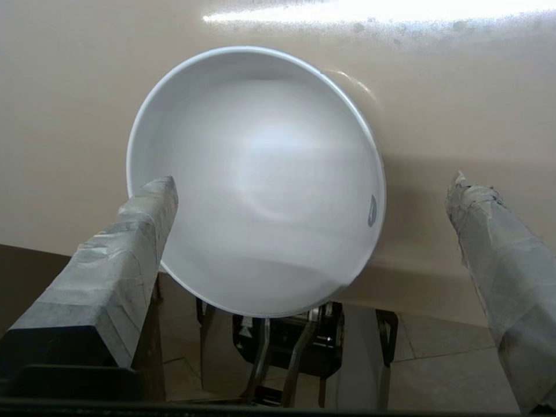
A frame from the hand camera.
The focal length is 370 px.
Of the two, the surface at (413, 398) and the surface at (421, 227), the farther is the surface at (413, 398).
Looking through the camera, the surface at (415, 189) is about 191 millimeters away.
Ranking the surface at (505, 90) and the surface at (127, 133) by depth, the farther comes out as the surface at (127, 133).
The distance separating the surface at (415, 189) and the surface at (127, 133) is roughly 175 millimeters.
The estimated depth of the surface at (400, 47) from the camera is 176 millimeters.
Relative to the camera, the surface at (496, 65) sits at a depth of 165 millimeters.
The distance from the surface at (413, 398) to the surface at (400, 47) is 1379 millimeters.
